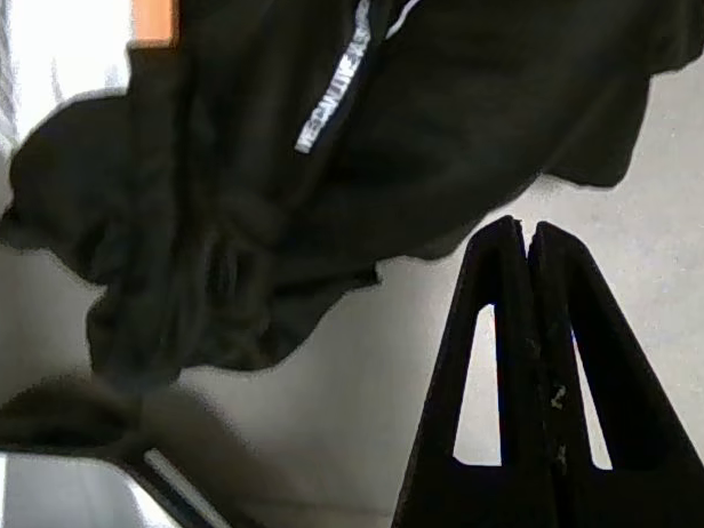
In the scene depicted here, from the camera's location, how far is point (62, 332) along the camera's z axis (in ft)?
2.50

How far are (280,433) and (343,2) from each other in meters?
0.48

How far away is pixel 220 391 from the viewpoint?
0.74 metres

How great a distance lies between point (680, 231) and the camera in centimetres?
69.2

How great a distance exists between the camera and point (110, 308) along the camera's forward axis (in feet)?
1.29

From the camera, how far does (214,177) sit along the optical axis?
376mm

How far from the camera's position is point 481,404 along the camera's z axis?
2.308 feet

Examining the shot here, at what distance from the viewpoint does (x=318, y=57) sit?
36.0 cm

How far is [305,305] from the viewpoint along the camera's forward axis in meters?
0.46

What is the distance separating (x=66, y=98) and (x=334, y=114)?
0.15 meters

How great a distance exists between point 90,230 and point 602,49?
264 millimetres

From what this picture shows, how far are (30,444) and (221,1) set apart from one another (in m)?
0.33

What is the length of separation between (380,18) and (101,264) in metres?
0.19

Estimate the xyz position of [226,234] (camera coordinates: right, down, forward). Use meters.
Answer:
(-0.058, -0.014, 0.368)

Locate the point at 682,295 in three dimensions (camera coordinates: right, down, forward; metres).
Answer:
(0.330, 0.031, 0.697)

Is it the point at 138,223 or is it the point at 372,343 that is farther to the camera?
the point at 372,343

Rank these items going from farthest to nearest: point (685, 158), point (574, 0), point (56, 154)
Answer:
point (685, 158) → point (56, 154) → point (574, 0)

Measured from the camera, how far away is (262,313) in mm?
404

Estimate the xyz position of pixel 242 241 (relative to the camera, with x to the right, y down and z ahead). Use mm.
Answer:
(-50, -11, 365)

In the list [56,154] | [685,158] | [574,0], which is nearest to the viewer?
[574,0]

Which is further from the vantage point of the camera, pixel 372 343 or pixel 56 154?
pixel 372 343

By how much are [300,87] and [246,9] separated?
51mm
